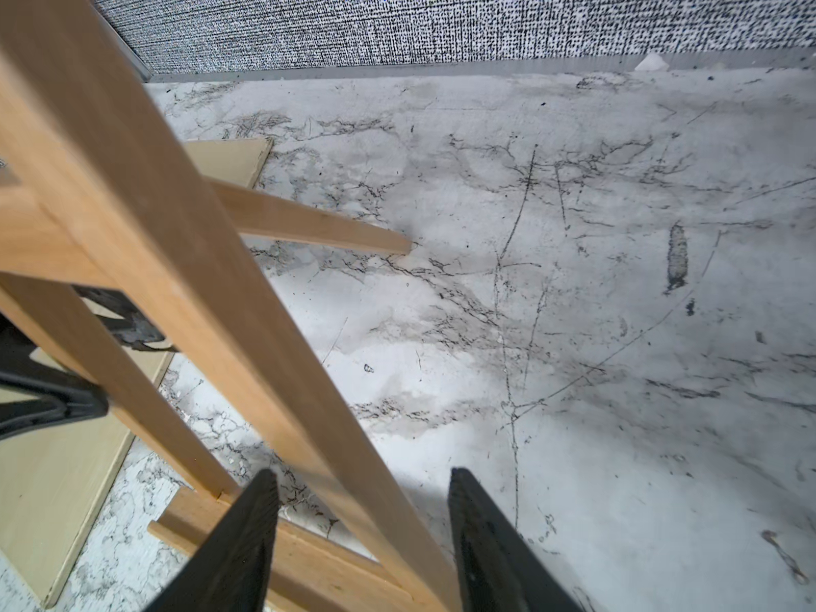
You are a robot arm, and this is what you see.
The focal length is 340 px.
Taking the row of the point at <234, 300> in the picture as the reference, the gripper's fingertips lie below it.
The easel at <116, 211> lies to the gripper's left.
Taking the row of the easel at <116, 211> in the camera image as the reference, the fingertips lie below it.
